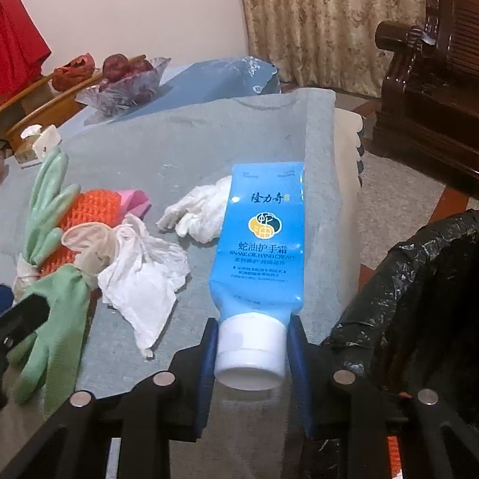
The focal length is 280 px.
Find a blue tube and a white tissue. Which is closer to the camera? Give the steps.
Blue tube: at (256, 280), depth ~ 13.4 cm
White tissue: at (149, 270), depth ~ 19.1 cm
Depths: 13.4 < 19.1
Answer: blue tube
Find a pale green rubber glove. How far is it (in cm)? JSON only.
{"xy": [54, 345], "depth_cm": 15.5}
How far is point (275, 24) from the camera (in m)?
1.724
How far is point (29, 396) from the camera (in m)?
0.149
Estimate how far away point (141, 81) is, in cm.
52.2
